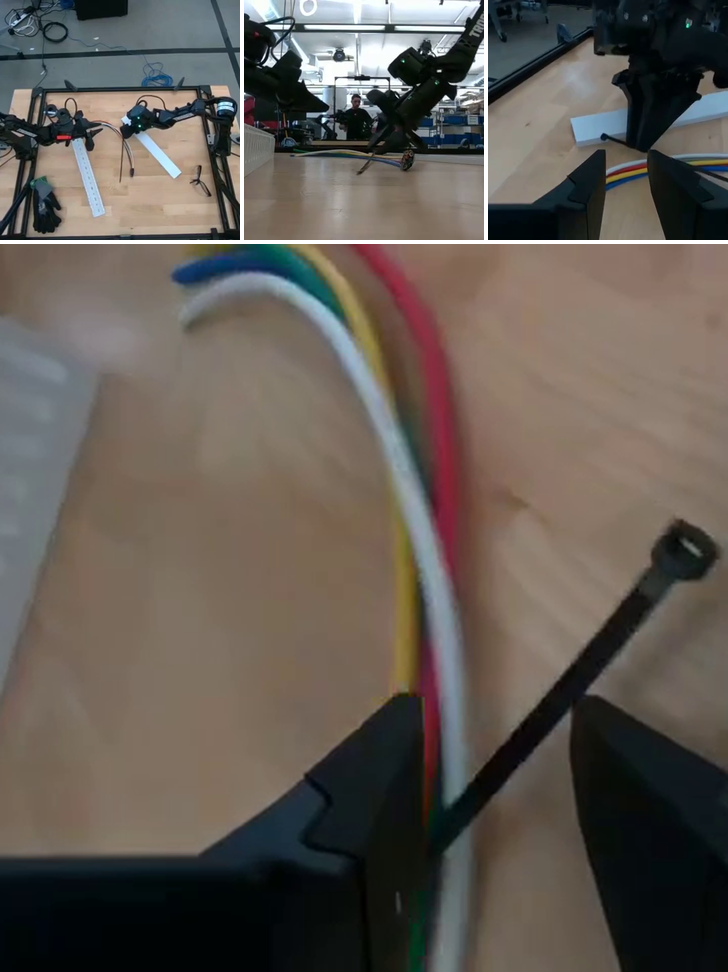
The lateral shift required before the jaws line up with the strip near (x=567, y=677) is 0.011 m right.
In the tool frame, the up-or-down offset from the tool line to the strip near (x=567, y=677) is 0.008 m up.
